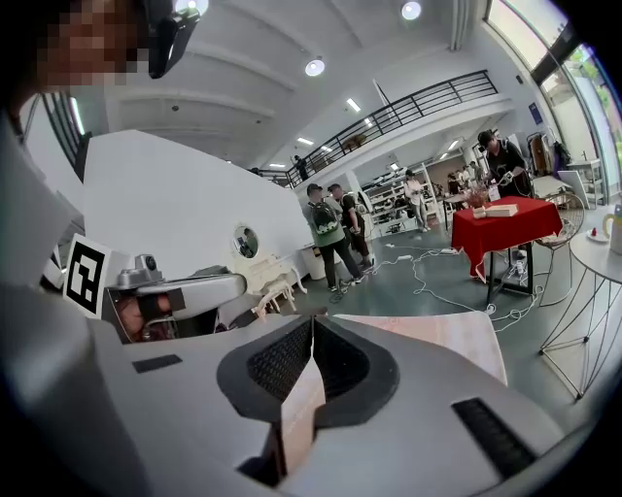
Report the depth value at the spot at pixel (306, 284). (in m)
2.657 m

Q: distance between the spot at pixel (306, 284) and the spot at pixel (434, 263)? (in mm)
2062 mm

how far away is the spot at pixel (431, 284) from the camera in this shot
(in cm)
125.4 cm

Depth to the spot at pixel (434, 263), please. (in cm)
155.0 cm

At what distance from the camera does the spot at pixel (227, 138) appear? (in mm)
3812 mm

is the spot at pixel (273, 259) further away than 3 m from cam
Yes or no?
no

